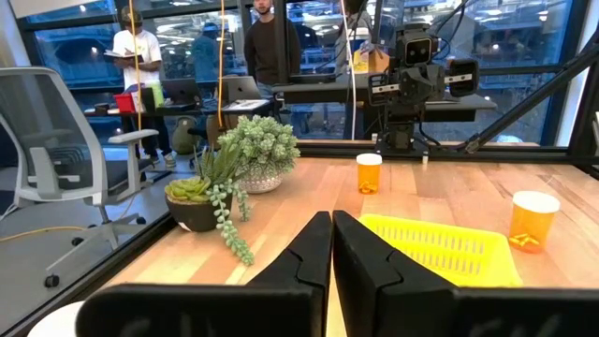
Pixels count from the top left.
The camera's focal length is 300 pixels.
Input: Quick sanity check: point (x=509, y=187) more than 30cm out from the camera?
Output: Yes.
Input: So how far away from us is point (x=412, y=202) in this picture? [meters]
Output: 0.522m.
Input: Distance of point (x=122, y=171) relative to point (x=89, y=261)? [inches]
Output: 20.6in.
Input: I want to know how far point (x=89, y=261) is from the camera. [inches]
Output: 65.0in.
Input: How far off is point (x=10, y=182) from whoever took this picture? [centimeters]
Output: 284.5cm.
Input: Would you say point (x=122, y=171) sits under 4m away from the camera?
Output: Yes.
